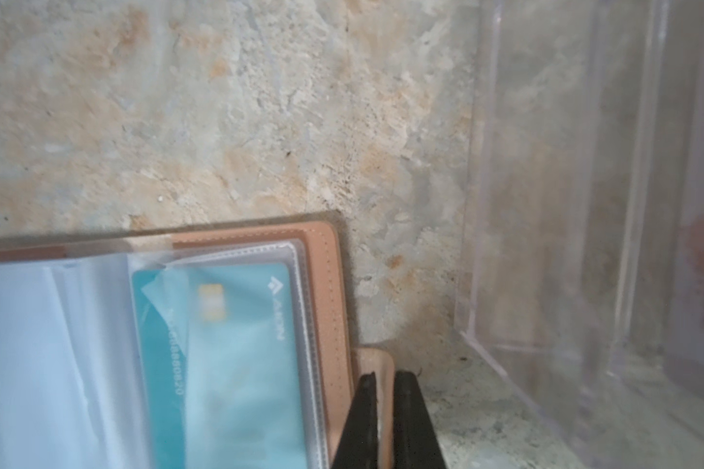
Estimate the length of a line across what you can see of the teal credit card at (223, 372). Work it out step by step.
Actual size ≈ 5.6 cm
Edges: (144, 380), (297, 365)
Size in the image = sqrt((297 - 144)^2 + (380 - 365)^2) = 154 px
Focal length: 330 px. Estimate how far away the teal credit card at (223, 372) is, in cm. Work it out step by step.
Depth = focal length * actual size / size in the image = 330 * 5.6 / 154 = 12.0 cm
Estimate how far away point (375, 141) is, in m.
0.11
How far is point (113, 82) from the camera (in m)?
0.12
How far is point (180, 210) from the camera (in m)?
0.12
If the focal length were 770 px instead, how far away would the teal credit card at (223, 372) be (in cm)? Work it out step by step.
Depth = focal length * actual size / size in the image = 770 * 5.6 / 154 = 28.0 cm
